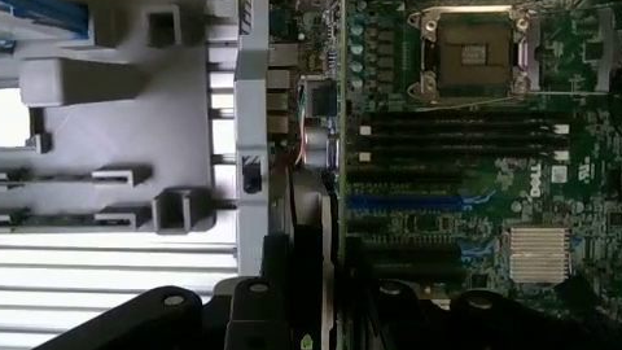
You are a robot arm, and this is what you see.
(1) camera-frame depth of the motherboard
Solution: 15.6 in.
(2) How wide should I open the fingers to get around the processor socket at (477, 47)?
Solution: 3.3 in.
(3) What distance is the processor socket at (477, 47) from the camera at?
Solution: 15.5 in.
